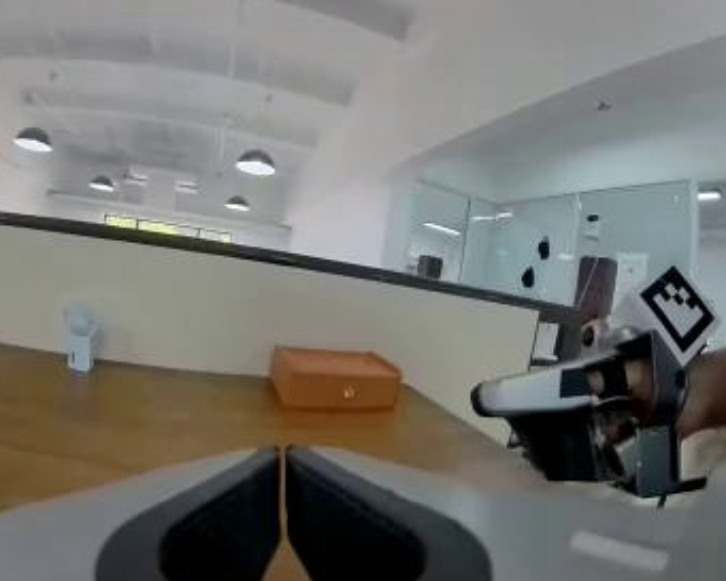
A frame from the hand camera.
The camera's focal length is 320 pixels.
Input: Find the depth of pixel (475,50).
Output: 2.17 m
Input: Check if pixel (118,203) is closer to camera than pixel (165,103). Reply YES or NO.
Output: NO
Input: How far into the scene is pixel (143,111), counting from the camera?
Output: 3.86 m
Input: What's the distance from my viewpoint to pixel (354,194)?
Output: 4.57 m
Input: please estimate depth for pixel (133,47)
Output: 2.80 m
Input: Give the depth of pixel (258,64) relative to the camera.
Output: 3.49 m
